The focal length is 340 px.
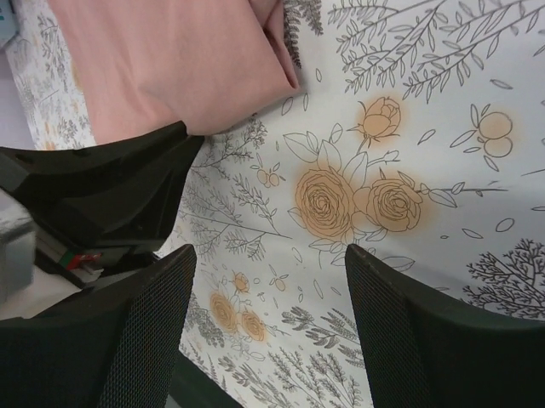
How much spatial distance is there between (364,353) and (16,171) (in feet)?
0.520

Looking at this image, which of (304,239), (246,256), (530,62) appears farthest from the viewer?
(246,256)

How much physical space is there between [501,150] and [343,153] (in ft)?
0.221

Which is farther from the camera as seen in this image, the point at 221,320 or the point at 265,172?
the point at 221,320

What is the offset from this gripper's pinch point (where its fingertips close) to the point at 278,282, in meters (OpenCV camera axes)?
(0.006, 0.033, 0.084)

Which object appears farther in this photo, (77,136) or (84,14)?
(77,136)

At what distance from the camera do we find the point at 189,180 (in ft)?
0.916

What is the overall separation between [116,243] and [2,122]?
2.349 feet

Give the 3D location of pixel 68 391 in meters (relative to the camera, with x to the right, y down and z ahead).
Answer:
(-0.038, 0.035, 0.062)

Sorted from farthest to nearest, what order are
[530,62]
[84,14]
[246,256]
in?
[84,14], [246,256], [530,62]

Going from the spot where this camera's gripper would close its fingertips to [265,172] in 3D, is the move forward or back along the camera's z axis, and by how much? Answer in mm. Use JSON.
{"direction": "forward", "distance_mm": 62}

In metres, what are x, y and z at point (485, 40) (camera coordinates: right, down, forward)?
(0.073, -0.058, 0.113)

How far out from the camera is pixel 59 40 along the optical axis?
1.323 ft

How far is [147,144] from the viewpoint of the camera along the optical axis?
20.5cm

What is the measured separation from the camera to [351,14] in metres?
0.144

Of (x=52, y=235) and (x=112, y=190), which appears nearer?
(x=52, y=235)

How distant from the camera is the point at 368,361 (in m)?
0.115

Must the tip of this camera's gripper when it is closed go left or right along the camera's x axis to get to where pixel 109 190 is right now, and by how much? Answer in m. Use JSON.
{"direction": "left", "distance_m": 0.081}

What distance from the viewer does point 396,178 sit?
0.151 meters

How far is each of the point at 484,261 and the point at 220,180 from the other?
173mm

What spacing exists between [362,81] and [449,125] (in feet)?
0.140

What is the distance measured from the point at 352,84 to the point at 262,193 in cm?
9.2

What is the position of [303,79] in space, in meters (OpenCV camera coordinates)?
(0.016, -0.066, 0.171)

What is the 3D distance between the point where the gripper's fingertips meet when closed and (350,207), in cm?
5.2

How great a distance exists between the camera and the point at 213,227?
27.4cm

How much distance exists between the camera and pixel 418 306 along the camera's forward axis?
3.13 inches

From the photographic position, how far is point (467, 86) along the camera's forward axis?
121 mm
